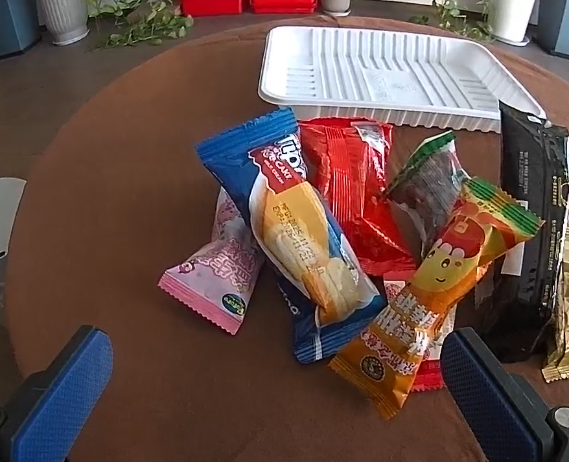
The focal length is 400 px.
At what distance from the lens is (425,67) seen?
49.0 cm

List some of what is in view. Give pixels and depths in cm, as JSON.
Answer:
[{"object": "brown cloth", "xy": [288, 450], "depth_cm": 19.5}, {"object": "empty white ribbed tray", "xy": [384, 74], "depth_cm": 46.5}, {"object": "pink packet", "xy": [217, 278], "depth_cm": 25.1}, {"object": "long black packet", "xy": [540, 255], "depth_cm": 20.9}, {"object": "orange packet", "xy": [436, 295], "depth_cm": 19.3}, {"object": "blue rice-cake pack", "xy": [288, 230], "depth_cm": 24.8}]

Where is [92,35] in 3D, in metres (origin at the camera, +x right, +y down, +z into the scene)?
(-1.214, -1.222, 2.098)

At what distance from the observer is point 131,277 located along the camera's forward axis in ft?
0.871

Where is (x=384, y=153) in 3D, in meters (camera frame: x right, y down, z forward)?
(0.081, -0.062, 0.310)

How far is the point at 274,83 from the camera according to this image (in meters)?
0.412

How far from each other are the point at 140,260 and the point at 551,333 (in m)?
0.289

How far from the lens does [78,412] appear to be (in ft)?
0.260

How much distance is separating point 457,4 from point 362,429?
2804 millimetres

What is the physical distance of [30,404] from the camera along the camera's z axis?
66mm

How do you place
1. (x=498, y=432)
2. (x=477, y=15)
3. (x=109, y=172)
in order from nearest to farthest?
1. (x=498, y=432)
2. (x=109, y=172)
3. (x=477, y=15)

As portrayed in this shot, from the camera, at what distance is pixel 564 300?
21.7 cm

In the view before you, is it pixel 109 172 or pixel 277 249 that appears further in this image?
pixel 109 172

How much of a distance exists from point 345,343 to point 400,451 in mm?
74

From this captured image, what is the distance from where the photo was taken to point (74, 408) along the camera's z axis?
7.8 centimetres

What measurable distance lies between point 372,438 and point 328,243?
122 mm

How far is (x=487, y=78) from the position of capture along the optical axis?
460 millimetres

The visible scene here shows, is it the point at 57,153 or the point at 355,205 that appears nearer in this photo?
the point at 355,205
